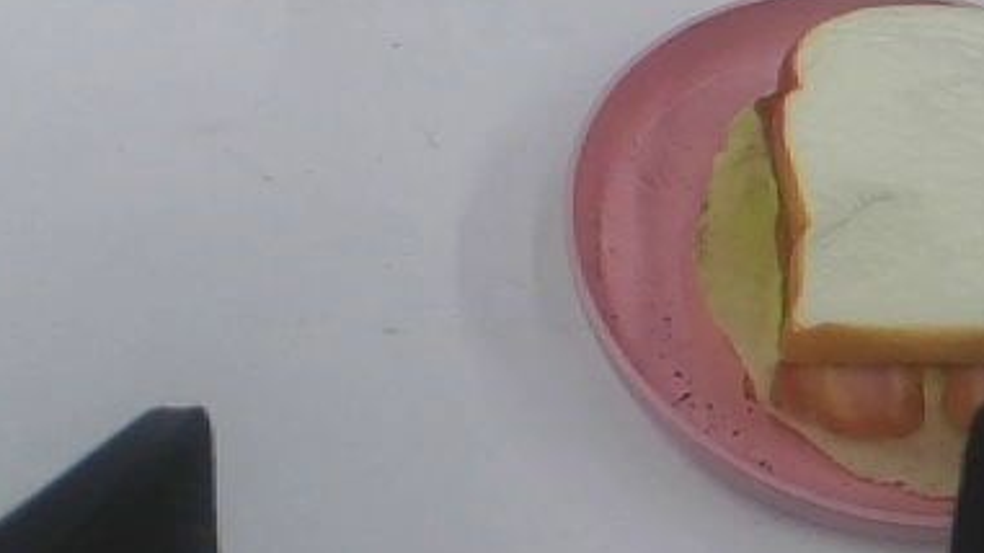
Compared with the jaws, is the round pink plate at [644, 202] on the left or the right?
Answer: Right, judging by the image.
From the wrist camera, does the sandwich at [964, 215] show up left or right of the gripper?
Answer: Looks like right.
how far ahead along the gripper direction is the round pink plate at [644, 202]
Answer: The round pink plate at [644, 202] is 31.0 cm ahead.
